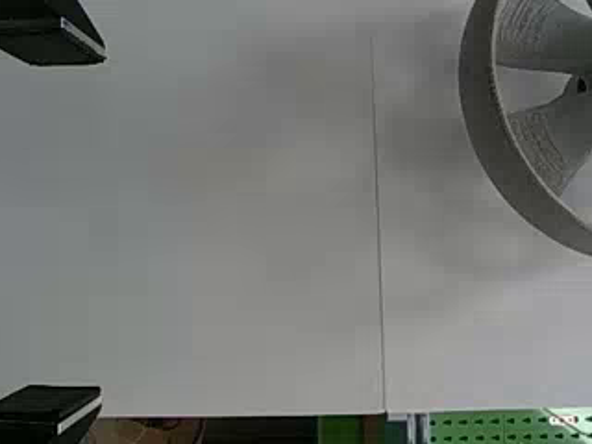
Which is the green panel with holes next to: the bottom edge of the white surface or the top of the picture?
The green panel is next to the bottom edge of the white surface.

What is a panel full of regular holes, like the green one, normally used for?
Hanging or mounting tools and parts

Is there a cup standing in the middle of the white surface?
No, the middle of the white surface is empty.

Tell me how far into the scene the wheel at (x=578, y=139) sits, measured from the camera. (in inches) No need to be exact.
roughly 12 in

